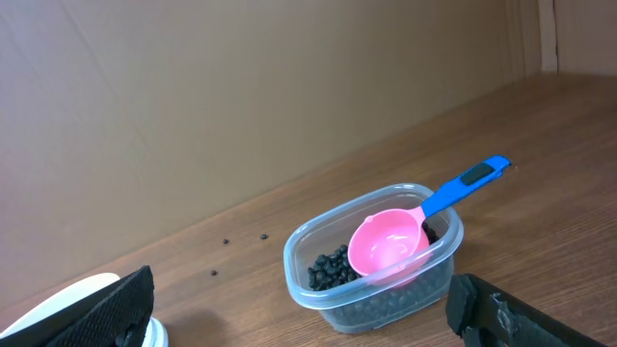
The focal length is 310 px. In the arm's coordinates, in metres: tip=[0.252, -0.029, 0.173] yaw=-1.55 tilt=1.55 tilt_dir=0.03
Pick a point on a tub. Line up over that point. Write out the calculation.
Tub: at (386, 288)
Where the gripper would land: below the picture
Offset right in the picture: about 0.014 m
Offset up in the picture: about 0.110 m
Picture right, in the arm's axes = (cos(yaw), sin(yaw)) = (cos(-1.55), sin(-1.55)) = (0.021, -1.000)
Picture up, in the arm's axes = (-sin(yaw), cos(yaw)) = (1.000, 0.021)
Move = offset right * picture right + offset up * picture up = 0.014 * (0.021, -1.000) + 0.110 * (1.000, 0.021) = (0.110, -0.012) m
New position = tip + move = (0.252, -0.029) + (0.110, -0.012) = (0.362, -0.041) m
Length of the move = sqrt(0.110^2 + (-0.012)^2) = 0.111 m
Lined up before moving (within 0.02 m)? 0.111 >= 0.02, so no
